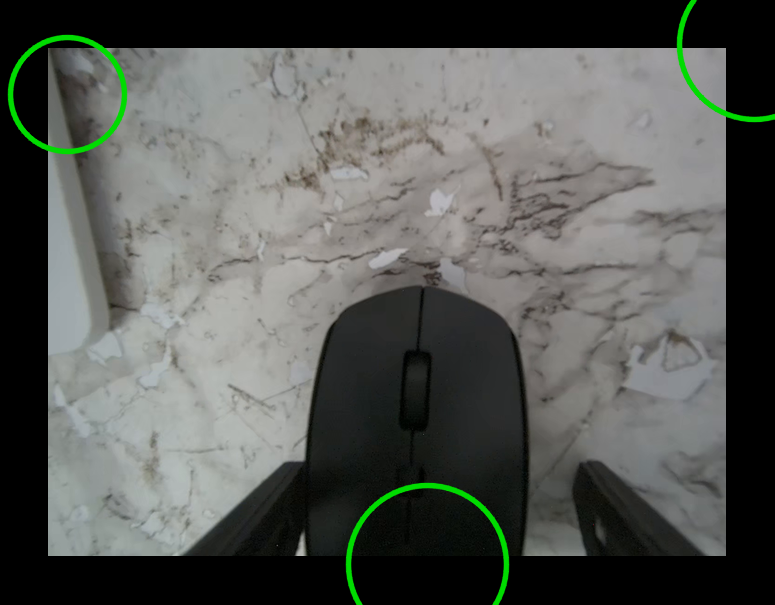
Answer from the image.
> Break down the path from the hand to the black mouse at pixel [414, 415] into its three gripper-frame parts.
10 mm left, then 30 mm up, then 3 mm back
